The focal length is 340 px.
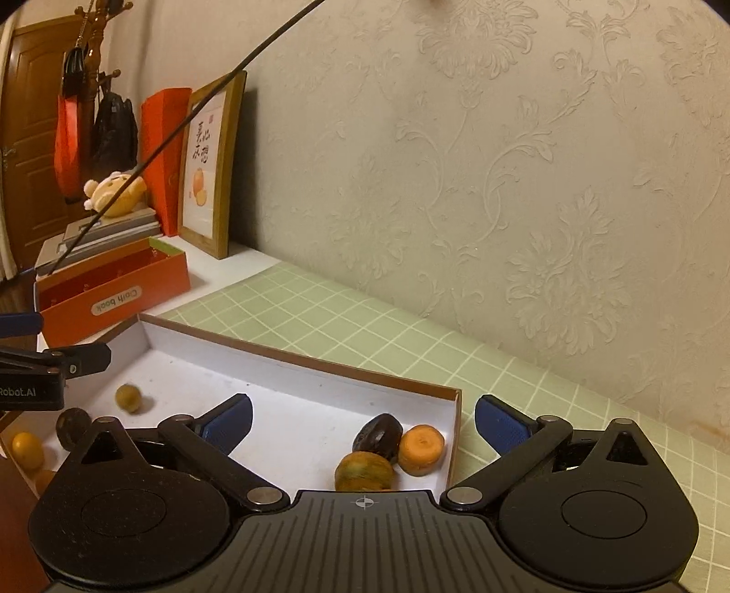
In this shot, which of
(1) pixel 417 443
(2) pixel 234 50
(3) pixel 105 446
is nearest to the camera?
(3) pixel 105 446

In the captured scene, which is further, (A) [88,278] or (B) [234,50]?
(B) [234,50]

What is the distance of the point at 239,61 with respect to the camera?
0.490 metres

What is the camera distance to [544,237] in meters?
0.296

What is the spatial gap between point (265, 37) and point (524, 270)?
0.561m

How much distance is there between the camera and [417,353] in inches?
13.20

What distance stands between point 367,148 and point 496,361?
29.5 centimetres

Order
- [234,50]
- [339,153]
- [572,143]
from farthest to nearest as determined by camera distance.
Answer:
[234,50], [339,153], [572,143]

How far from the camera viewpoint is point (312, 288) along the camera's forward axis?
44.9 cm

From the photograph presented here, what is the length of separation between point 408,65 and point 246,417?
1.272 feet

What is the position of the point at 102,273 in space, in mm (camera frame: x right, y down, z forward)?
(-457, -73, 463)

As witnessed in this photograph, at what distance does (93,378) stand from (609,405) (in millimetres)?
508

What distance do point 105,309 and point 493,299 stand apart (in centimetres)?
48.3

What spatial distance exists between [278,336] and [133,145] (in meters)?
1.127

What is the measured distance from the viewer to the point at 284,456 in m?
0.226

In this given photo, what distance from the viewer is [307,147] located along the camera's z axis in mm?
461

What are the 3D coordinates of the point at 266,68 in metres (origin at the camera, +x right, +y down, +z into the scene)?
(-0.167, -0.420, 0.453)

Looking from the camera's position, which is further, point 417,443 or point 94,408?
point 94,408

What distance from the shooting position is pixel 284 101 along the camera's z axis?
0.456 m

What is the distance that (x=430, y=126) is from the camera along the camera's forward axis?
1.082 feet

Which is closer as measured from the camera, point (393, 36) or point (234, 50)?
point (393, 36)

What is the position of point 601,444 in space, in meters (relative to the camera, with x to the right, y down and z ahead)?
(0.059, 0.032, 0.066)

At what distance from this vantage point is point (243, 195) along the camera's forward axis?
61.5cm
